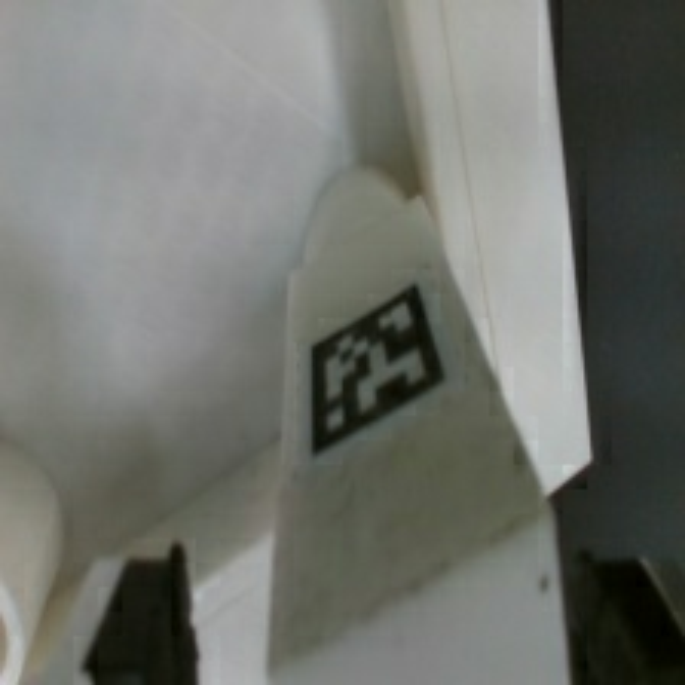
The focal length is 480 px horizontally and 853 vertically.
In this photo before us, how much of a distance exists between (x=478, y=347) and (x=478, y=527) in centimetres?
2.3

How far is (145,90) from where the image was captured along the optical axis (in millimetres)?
122

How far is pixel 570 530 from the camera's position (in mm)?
173

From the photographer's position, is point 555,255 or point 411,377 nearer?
point 411,377

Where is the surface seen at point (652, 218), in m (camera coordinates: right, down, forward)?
(0.093, -0.020, 0.147)

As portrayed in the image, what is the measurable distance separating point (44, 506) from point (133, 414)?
31 millimetres

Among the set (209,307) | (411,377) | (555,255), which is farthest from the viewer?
(209,307)

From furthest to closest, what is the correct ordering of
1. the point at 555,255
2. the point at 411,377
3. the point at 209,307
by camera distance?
the point at 209,307 → the point at 555,255 → the point at 411,377

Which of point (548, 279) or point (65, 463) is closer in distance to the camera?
point (548, 279)

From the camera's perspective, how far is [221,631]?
0.135 meters

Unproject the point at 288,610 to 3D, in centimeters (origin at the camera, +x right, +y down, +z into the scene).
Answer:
(-0.7, 1.8, 5.6)

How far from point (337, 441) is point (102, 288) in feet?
0.304

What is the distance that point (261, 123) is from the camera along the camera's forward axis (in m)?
0.127

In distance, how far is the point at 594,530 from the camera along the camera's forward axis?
0.174 metres

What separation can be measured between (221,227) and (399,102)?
0.169ft

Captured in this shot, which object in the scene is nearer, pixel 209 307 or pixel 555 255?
pixel 555 255

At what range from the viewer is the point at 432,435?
64mm

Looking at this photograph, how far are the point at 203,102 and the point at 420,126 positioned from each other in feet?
0.184

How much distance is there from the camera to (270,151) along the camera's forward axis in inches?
5.06

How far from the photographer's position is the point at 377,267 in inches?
3.82

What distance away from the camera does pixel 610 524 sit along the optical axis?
17.4 cm

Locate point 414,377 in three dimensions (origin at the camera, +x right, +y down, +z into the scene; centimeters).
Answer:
(1.0, 0.3, 7.3)
